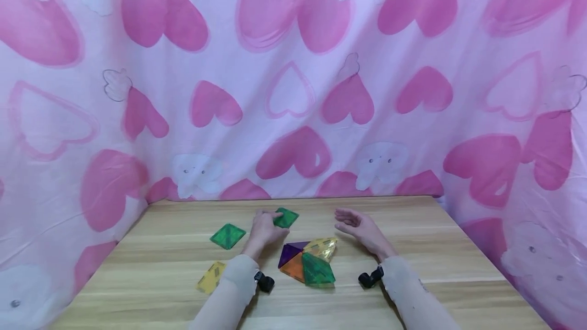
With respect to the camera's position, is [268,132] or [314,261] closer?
[314,261]

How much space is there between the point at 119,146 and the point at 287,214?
1.668 ft

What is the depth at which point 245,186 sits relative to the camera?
0.723 m

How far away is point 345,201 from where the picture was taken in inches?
29.81

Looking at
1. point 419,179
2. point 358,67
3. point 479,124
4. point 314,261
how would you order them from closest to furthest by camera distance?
point 314,261, point 358,67, point 479,124, point 419,179

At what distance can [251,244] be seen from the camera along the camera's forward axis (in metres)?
0.492

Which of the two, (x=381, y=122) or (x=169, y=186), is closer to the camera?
(x=381, y=122)

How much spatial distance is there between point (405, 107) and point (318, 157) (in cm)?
30.2

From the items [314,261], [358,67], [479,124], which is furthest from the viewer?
[479,124]

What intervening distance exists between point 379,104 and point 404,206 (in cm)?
36.8

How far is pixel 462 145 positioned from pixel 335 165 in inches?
15.05

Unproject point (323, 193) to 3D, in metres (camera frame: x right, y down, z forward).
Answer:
(0.109, 0.114, 0.761)

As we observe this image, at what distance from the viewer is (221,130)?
0.620 meters

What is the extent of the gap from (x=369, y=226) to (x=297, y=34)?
1.867 feet

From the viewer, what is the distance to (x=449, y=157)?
0.686 m

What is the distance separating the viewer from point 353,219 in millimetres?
655

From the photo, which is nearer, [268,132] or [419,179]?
[268,132]

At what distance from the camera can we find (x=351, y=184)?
744 millimetres

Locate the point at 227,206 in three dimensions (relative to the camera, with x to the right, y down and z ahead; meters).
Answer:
(-0.227, 0.165, 0.746)

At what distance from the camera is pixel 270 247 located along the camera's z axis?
57.9cm

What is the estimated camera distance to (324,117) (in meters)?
0.635

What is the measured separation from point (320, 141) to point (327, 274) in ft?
1.344

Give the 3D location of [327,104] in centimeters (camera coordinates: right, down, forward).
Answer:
(9.9, -19.0, 61.0)
